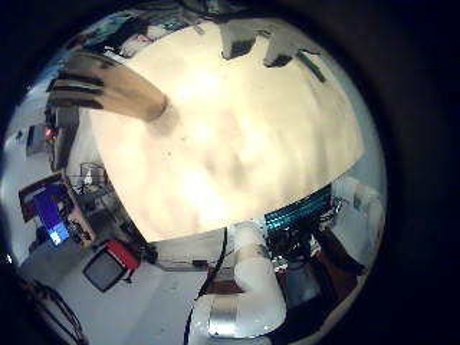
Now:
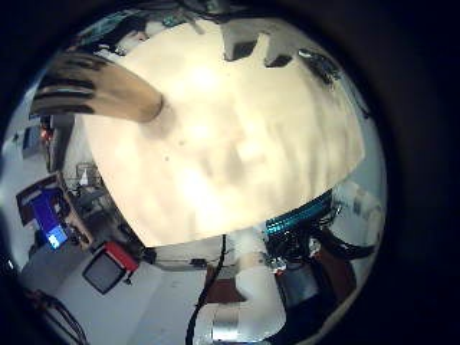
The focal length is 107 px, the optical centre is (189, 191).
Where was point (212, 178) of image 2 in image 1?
[212, 174]
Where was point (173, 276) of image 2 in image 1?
[173, 277]
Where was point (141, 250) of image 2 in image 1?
[142, 250]
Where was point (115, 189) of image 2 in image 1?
[119, 184]
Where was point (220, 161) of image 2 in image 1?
[220, 156]
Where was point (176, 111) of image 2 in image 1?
[178, 110]
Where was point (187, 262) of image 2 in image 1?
[188, 263]
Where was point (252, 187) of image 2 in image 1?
[250, 182]
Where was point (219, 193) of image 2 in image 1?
[218, 187]
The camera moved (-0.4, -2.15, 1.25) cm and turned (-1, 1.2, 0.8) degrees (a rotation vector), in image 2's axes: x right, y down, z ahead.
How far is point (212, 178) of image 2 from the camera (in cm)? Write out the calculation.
In image 1: (212, 174)
Lens distortion: small
Without the rotation = (212, 174) rotated by (1, -1.2, -0.8) degrees = (209, 172)
Disparity in y = 172 − 178 = -6 px, too small to triangulate
Depth ≈ 26.6 cm
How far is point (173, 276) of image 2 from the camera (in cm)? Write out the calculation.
In image 1: (173, 277)
Lens distortion: too large to triangulate
Depth ≈ 148.6 cm
